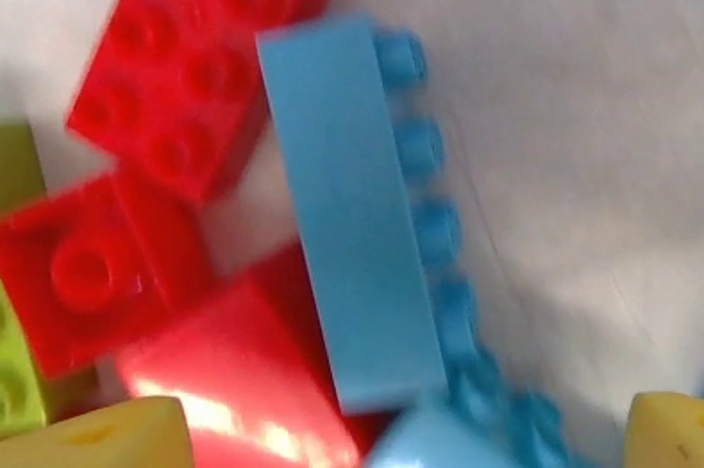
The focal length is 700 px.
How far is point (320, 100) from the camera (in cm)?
11.5
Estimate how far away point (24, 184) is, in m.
0.150
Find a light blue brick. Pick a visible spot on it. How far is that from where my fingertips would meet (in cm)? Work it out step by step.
Where the fingertips would meet: pixel (404, 431), depth ≈ 9.3 cm
Light blue brick: pixel (360, 154), depth ≈ 11.5 cm
Forward = object depth - fingertip depth = 11.5 - 9.3 = 2.2 cm
Right of the fingertips ≈ -0.7 cm
Down from the fingertips ≈ -3.7 cm
Distance = sqrt(forward^2 + right^2 + down^2) = sqrt(2.2^2 + (-0.7)^2 + (-3.7)^2) = 4.4 cm
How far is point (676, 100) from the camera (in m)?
0.136
